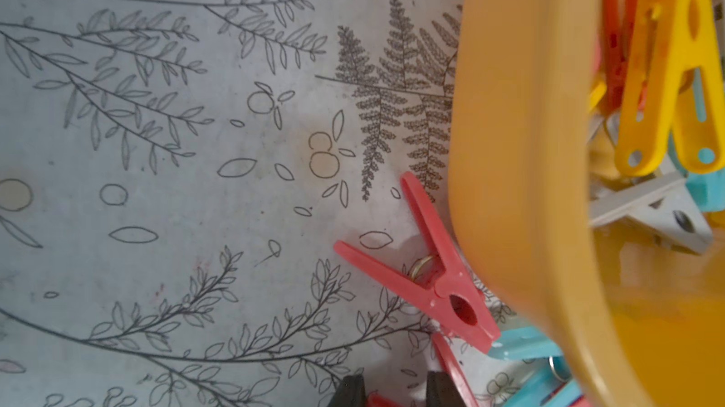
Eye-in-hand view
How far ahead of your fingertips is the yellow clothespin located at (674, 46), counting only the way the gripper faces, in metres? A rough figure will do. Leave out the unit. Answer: 0.03
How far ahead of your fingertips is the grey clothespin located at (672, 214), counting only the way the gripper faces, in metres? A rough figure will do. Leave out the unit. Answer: 0.03
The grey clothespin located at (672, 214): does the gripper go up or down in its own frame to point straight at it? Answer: up
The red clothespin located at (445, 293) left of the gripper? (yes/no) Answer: No
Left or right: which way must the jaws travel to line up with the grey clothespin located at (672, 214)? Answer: right
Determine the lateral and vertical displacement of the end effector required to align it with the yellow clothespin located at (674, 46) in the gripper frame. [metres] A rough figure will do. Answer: right: 0.08; up: 0.09
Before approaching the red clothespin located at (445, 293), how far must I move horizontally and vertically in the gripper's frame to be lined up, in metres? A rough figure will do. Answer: right: 0.02; up: 0.03
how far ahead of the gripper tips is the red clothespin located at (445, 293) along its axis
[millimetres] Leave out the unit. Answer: 8
